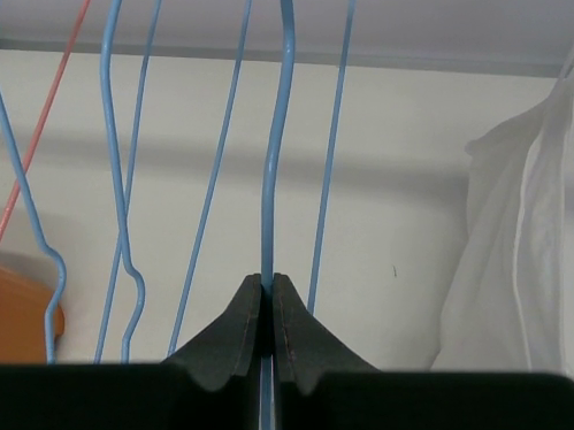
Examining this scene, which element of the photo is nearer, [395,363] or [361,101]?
[395,363]

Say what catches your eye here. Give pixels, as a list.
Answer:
- bare blue hanger [275, 158]

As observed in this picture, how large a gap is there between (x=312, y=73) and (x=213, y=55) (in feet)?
0.526

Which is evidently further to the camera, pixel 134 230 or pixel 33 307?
pixel 134 230

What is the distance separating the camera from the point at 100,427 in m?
0.030

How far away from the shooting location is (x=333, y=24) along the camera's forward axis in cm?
62.6

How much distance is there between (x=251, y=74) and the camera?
2.204 feet

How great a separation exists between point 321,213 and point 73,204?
0.355 m

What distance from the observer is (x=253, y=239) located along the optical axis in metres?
0.570

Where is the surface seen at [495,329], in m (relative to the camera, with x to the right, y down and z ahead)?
(0.144, 0.079, 0.312)

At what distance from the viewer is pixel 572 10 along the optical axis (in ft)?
1.777

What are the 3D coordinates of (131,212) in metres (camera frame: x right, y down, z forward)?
(-0.214, -0.004, 0.611)

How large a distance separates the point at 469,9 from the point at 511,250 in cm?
38.5

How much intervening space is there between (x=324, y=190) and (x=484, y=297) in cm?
27.1

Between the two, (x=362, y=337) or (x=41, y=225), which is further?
(x=41, y=225)

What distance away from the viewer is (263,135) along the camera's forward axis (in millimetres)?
627

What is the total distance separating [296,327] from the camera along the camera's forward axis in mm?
97

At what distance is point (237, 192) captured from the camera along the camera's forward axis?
598 millimetres
